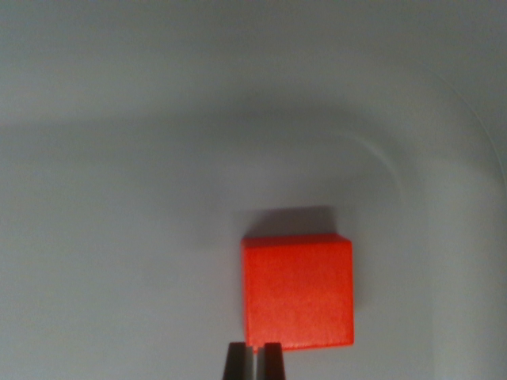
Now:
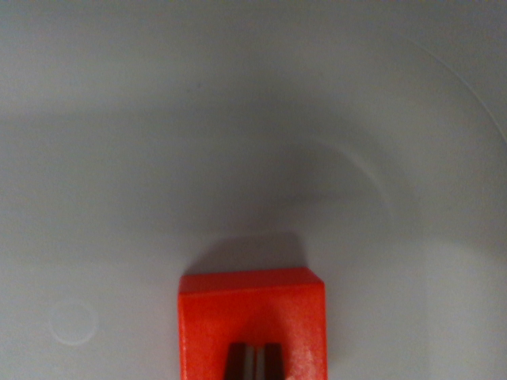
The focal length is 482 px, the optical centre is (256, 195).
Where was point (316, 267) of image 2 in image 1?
[344, 233]
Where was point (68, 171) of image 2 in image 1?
[159, 160]
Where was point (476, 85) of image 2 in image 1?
[468, 92]
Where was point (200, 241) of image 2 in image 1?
[255, 212]
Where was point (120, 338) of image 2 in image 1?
[196, 285]
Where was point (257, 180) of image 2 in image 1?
[299, 166]
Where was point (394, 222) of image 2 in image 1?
[405, 198]
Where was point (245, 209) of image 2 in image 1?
[290, 188]
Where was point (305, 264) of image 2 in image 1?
[335, 231]
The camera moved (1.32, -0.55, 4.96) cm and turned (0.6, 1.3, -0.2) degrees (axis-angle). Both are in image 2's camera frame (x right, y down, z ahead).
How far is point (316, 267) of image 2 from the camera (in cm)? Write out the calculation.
Match in image 1: (344, 233)
Lens distortion: small
With the camera's turn undone = (344, 233) rotated by (-0.6, -1.3, 0.2) degrees = (333, 238)
Disparity in y = 238 − 267 = -29 px
Pixels from centre = 238 − 195 = 43 px
Depth = (focal length × move down − pixels from centre × move ahead) / disparity = (482 × (-0.55) − 43 × 4.96) / (-29) = (-265.1 − 213.28) / (-29) = -478.38 / (-29) = 16.5 cm
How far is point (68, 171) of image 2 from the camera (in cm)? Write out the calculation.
Match in image 1: (159, 160)
Lens distortion: small
With the camera's turn undone = (159, 160) rotated by (-0.6, -1.3, 0.2) degrees = (148, 165)
Disparity in x = 148 − 68 = 80 px
Pixels from centre = 148 − 256 = -108 px
Depth = (focal length × move right − pixels from centre × move ahead) / disparity = (482 × 1.32 − (-108) × 4.96) / 80 = (636.24 − (-535.68)) / 80 = 1171.92 / 80 = 14.6 cm
